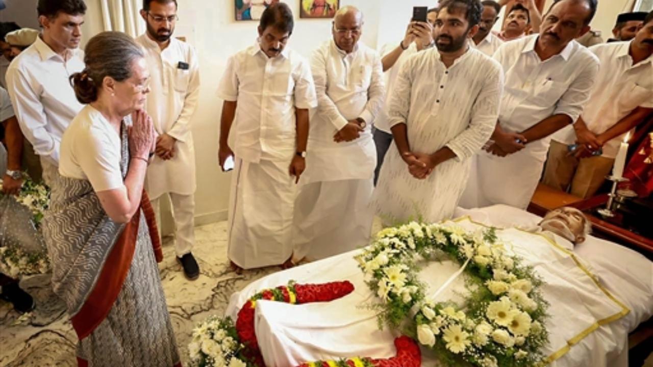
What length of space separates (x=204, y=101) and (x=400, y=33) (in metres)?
1.91

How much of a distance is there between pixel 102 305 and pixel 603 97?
343 cm

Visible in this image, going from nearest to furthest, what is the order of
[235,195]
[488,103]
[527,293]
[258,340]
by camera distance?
[258,340], [527,293], [488,103], [235,195]

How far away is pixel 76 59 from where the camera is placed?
2219 millimetres

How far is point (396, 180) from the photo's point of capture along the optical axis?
242 cm

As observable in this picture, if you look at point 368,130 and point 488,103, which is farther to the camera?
point 368,130

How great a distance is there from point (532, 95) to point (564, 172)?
3.41ft

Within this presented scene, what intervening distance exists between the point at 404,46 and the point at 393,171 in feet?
3.50

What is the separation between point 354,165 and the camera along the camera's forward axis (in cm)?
270

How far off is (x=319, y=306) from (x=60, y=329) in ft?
5.40

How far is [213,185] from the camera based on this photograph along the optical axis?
332 centimetres

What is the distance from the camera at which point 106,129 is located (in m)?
1.35

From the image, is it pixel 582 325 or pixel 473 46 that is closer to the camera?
pixel 582 325

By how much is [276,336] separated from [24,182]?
72.6 inches

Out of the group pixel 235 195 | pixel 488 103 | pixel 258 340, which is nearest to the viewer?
pixel 258 340

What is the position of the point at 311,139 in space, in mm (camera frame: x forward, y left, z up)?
(2719, 97, 296)

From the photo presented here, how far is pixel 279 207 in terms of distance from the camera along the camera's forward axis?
8.71 feet

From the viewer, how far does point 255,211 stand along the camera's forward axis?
8.63 feet

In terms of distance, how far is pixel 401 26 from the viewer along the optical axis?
12.2 feet

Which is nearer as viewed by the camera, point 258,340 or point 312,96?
point 258,340

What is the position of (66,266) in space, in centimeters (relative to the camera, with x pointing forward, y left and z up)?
(149, 96, -31)

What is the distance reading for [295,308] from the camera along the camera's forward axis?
1.41m

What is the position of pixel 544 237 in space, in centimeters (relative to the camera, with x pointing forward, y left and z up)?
(211, -113, -28)
